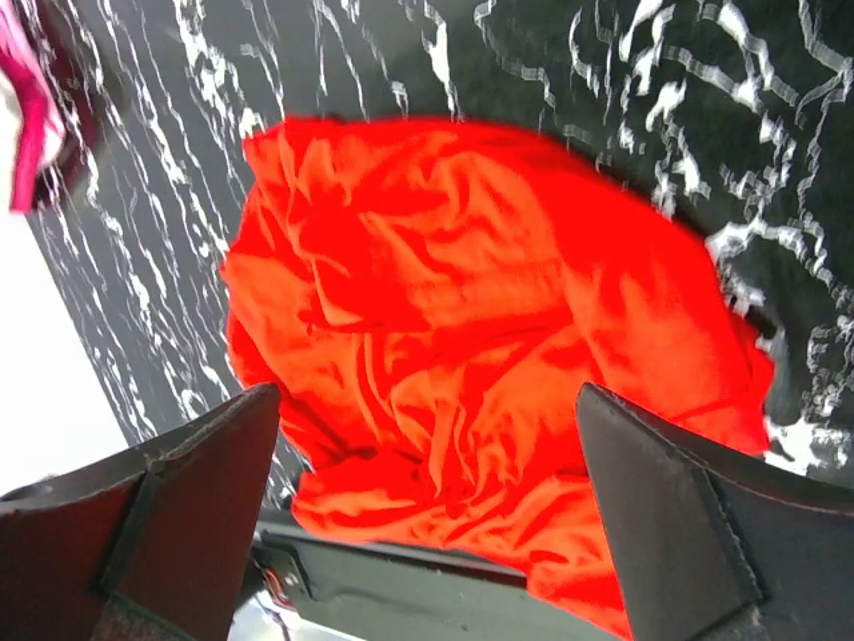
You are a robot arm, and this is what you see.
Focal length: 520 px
Is the gap between the fingertips and the red cloth at (434, 277) smaller than 10 cm? -> nope
